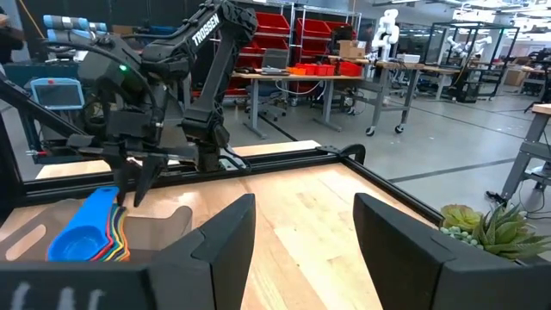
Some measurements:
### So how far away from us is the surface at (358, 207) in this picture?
Around 4.0 in.

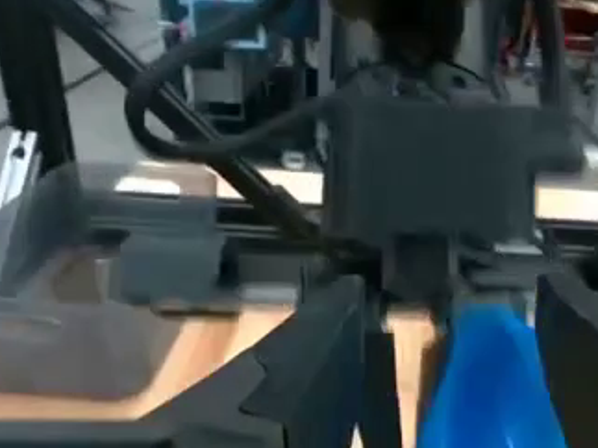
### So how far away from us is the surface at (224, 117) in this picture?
Around 106.1 in.

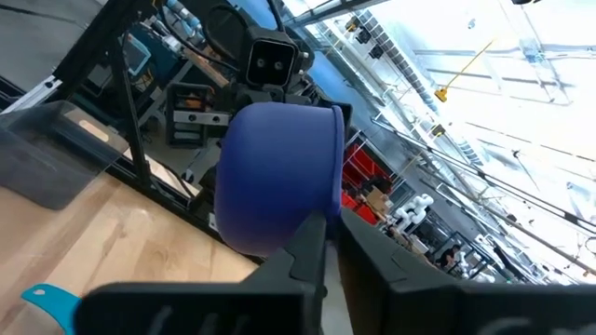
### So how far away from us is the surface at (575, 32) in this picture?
Around 98.6 in.

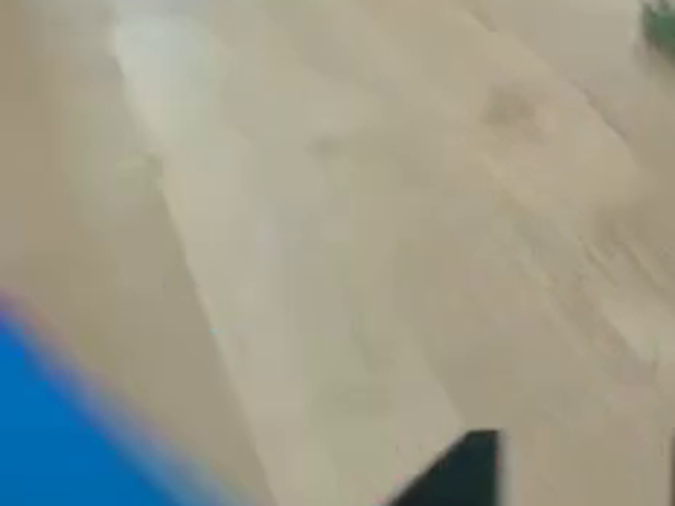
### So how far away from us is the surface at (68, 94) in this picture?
Around 12.8 in.

